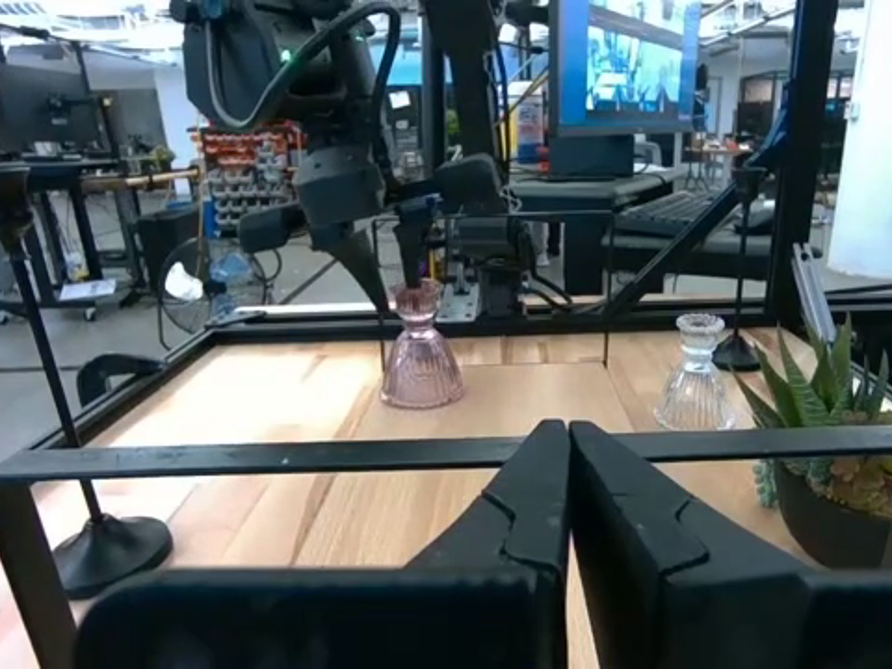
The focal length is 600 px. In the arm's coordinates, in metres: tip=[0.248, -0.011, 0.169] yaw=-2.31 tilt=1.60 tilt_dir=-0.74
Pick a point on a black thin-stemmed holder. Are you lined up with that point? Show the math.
Black thin-stemmed holder: pixel (101, 565)
Where the gripper would land if it went straight down: below the image
Offset right in the image ≈ -0.250 m
Offset up in the image ≈ 0.182 m
Image right, in the arm's axes = (cos(yaw), sin(yaw)) = (cos(-2.31), sin(-2.31)) = (-0.674, -0.739)
Image up, in the arm's axes = (-sin(yaw), cos(yaw)) = (0.739, -0.674)
Move = offset right * image right + offset up * image up = -0.250 * (-0.674, -0.739) + 0.182 * (0.739, -0.674) = (0.303, 0.062) m
Target = tip + move = (0.248, -0.011) + (0.303, 0.062) = (0.551, 0.051) m
Distance to move = sqrt(0.303^2 + 0.062^2) = 0.309 m
Lined up (within 0.02 m)? 0.309 >= 0.02, so no
